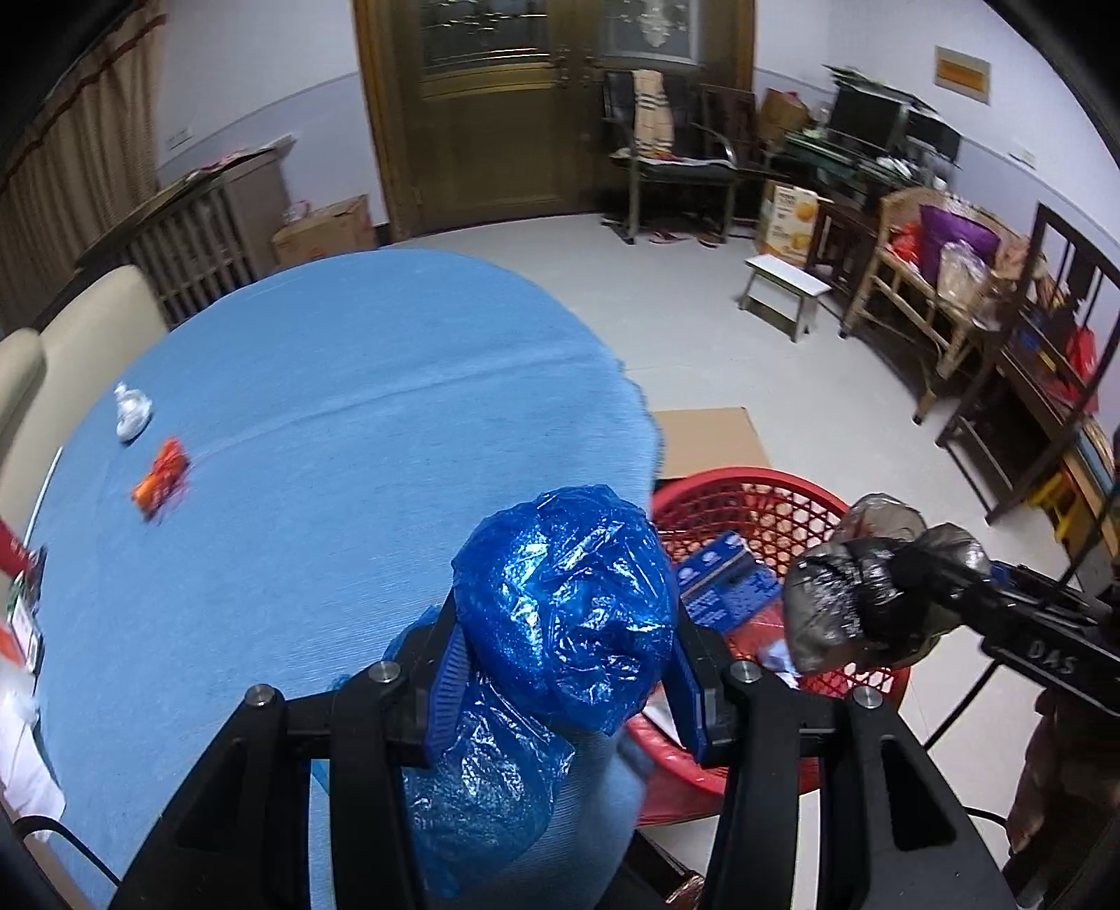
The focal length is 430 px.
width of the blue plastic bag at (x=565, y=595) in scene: 5.0 cm
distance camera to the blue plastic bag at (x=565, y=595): 9.3 cm
